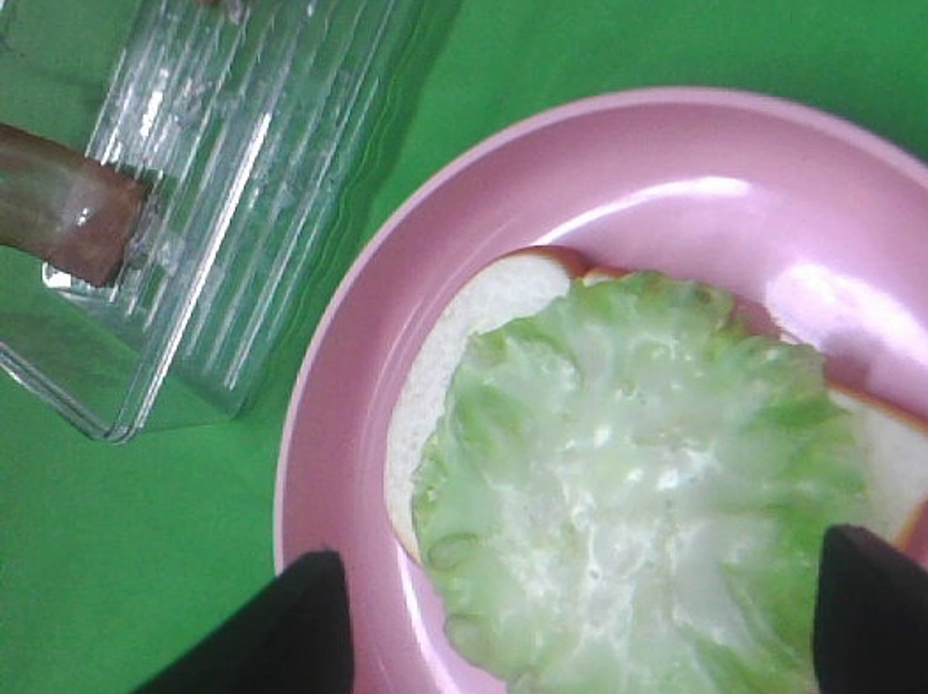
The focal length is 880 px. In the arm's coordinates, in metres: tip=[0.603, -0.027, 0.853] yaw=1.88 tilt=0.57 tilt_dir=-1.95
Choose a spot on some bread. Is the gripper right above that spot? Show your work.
Bread: at (882, 456)
Going straight down, the gripper lands at: (736, 506)
Offset right in the image ≈ 0.031 m
Offset up in the image ≈ 0.012 m
Image right, in the arm's axes = (cos(yaw), sin(yaw)) = (cos(1.88), sin(1.88)) = (-0.304, 0.953)
Image up, in the arm's axes = (-sin(yaw), cos(yaw)) = (-0.953, -0.304)
Move = offset right × image right + offset up × image up = 0.031 × (-0.304, 0.953) + 0.012 × (-0.953, -0.304) = (-0.021, 0.026) m
New position = tip + move = (0.603, -0.027) + (-0.021, 0.026) = (0.582, -0.001) m
Length of the move = √((-0.021)² + 0.026²) = 0.033 m
Lined up (within 0.02 m)? 0.033 ≥ 0.02, so no
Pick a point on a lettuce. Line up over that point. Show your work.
Lettuce: at (644, 507)
Going straight down, the gripper lands at: (736, 506)
Offset right in the image ≈ -0.023 m
Offset up in the image ≈ -0.002 m
Image right, in the arm's axes = (cos(yaw), sin(yaw)) = (cos(1.88), sin(1.88)) = (-0.304, 0.953)
Image up, in the arm's axes = (-sin(yaw), cos(yaw)) = (-0.953, -0.304)
Move = offset right × image right + offset up × image up = -0.023 × (-0.304, 0.953) + (-0.002) × (-0.953, -0.304) = (0.009, -0.021) m
New position = tip + move = (0.603, -0.027) + (0.009, -0.021) = (0.612, -0.048) m
Length of the move = √(0.009² + (-0.021)²) = 0.023 m
Already lined up (within 0.02 m)? 0.023 ≥ 0.02, so no
